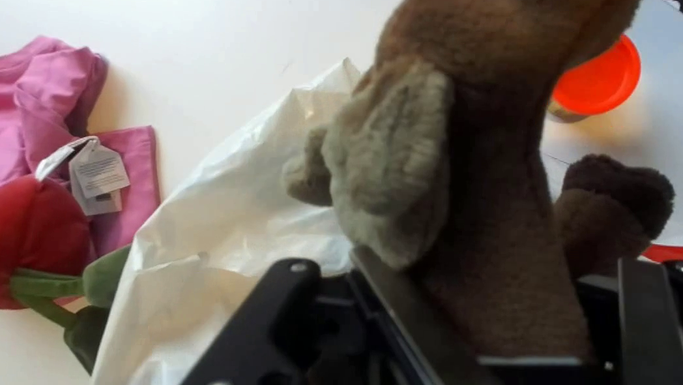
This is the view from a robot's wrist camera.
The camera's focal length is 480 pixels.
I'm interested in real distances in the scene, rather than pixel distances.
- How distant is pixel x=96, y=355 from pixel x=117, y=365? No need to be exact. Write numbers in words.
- four inches
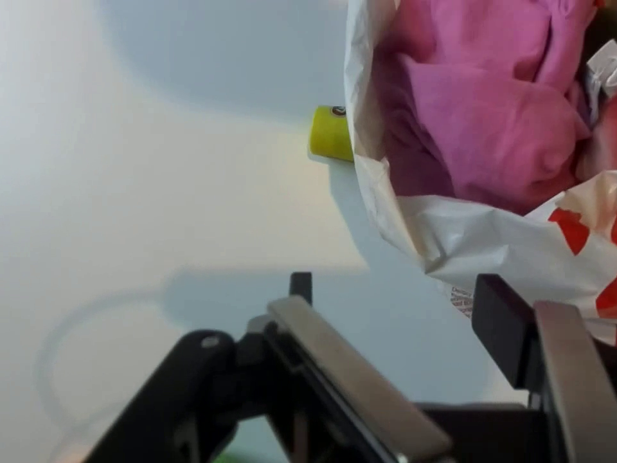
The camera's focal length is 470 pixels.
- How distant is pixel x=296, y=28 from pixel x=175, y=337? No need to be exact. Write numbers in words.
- eleven inches
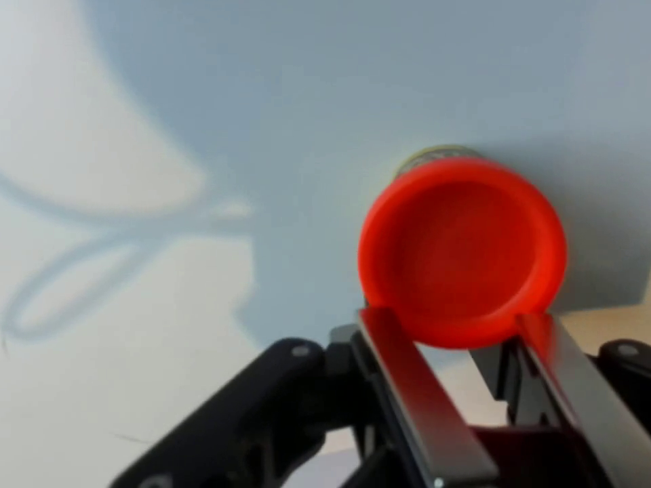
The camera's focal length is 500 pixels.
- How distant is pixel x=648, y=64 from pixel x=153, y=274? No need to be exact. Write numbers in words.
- eight inches
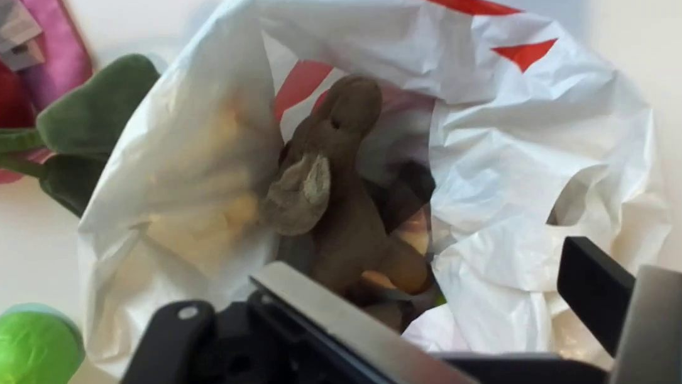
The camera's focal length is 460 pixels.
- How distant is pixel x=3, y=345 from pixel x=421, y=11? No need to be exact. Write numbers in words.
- sixteen inches
